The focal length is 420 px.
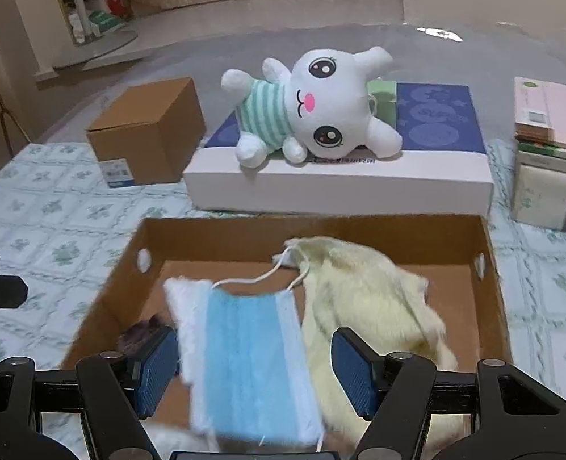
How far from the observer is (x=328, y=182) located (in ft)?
1.477

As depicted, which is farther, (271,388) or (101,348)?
(101,348)

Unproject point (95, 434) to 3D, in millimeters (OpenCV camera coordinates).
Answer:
(-31, 34, 61)

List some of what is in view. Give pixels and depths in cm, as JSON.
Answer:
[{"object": "plush bunny", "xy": [313, 109], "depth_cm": 42.4}, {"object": "small carton", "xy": [148, 132], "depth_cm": 54.0}, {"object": "patterned cloth", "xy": [40, 205], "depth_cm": 60.1}, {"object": "flat white box", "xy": [341, 183], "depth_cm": 44.6}]

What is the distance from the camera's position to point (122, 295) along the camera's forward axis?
0.379 meters

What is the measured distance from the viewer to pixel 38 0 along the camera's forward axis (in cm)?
139.8

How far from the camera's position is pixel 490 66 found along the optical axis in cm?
75.8

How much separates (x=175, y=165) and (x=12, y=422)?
1.820ft

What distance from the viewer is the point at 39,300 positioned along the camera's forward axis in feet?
1.444

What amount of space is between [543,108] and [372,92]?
207mm

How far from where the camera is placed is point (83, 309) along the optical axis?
1.381 feet

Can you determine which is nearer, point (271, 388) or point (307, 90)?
point (271, 388)

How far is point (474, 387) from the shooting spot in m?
0.083

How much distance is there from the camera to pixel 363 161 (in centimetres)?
45.3

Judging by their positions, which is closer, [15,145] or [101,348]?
[101,348]

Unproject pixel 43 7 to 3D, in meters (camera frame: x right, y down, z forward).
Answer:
(-1.011, -0.966, 1.432)

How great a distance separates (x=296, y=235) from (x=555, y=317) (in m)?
0.257

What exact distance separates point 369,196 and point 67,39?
1781 millimetres
